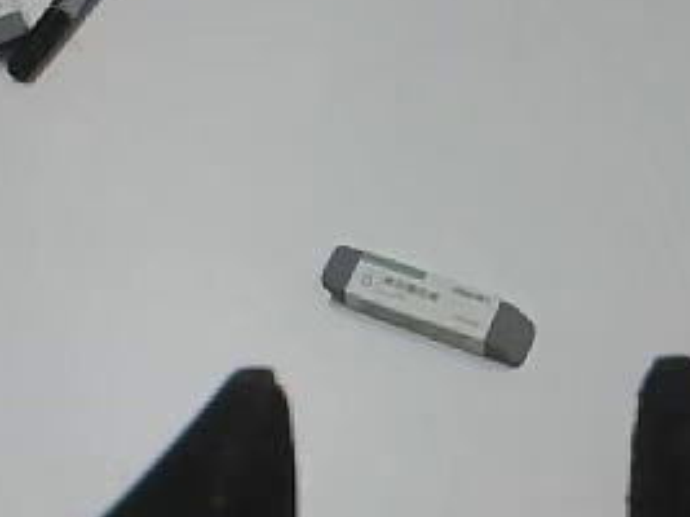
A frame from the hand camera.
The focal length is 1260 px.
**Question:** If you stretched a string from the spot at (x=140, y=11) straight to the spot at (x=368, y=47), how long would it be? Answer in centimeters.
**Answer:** 7.7 cm

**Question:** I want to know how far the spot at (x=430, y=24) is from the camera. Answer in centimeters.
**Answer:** 42.2 cm

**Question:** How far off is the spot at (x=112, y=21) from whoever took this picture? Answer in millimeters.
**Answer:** 429 mm

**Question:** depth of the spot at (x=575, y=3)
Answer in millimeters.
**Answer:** 424 mm

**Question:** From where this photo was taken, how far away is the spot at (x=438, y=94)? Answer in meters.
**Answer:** 0.406 m

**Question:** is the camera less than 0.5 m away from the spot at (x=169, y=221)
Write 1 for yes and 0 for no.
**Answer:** 1

